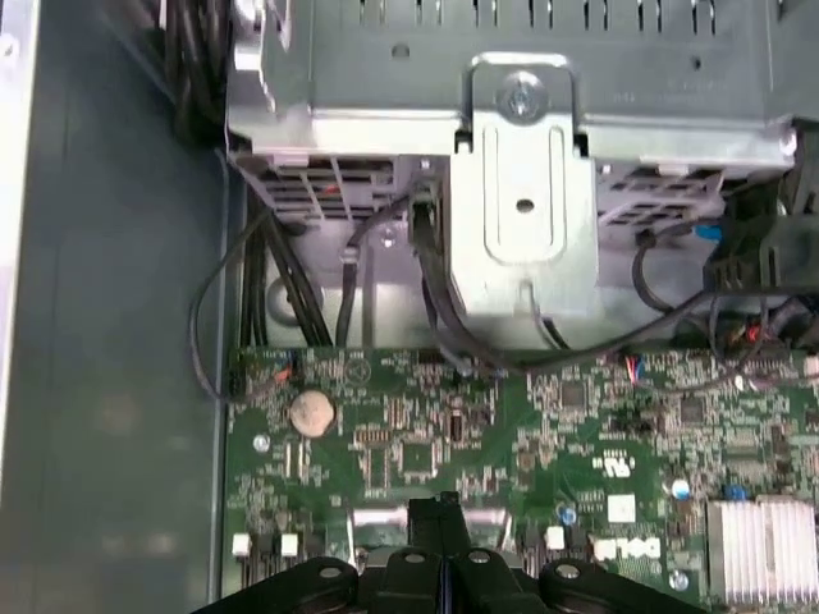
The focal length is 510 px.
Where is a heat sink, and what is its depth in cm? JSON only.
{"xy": [762, 544], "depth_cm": 22.9}
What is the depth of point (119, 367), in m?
0.147
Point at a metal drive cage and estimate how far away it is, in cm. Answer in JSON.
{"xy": [525, 192], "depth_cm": 16.4}
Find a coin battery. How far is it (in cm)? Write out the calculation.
Location: (310, 409)
Edge pixels: (295, 429), (328, 397)
Apparent span = √((328 - 295)² + (429 - 397)²) = 46 px
Real span ≈ 2.1 cm
Distance = focal length × real span / apparent span = 510 × 2.1 / 46 = 23.3 cm
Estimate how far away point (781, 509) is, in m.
0.231
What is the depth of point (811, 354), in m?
0.246
